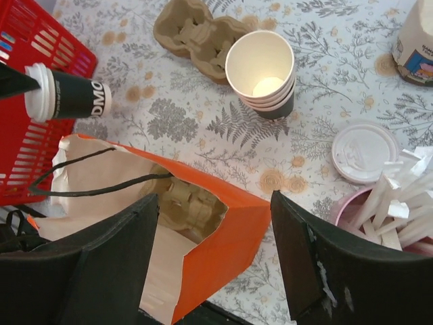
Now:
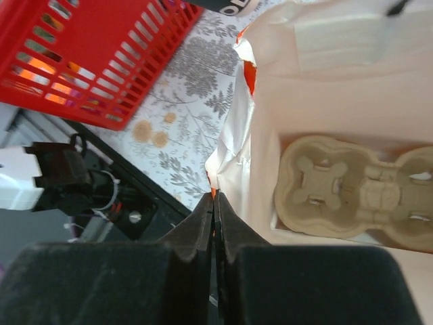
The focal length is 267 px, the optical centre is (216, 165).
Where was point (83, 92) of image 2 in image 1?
[0, 187]
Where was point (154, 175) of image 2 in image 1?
hidden
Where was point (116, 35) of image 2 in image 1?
[12, 146]
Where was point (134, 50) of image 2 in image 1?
[32, 148]
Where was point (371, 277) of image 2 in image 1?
on the gripper
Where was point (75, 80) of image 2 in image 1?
out of view
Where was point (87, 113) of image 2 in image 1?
[9, 198]
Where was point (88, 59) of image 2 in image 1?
out of view
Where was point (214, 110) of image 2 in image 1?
hidden
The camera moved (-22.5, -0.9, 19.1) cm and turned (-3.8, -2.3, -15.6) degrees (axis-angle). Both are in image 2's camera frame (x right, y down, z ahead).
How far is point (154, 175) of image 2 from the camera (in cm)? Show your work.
Same point in image 1: hidden, so can't triangulate
Depth ≈ 43.0 cm
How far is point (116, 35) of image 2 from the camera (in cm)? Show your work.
Same point in image 1: (12, 146)
Lens distortion: small
With the camera's turn undone = (12, 146) rotated by (3.8, 2.3, 15.6) degrees = (40, 77)
Shift in x = 40 - 116 = -76 px
Pixels from centre = 40 - 216 = -176 px
Depth = (focal length × move right - pixels from centre × move ahead) / shift = (267 × (-22.5) - (-176) × 19.1) / (-76) = (-6007.5 - (-3361.6)) / (-76) = -2645.9 / (-76) = 34.8 cm
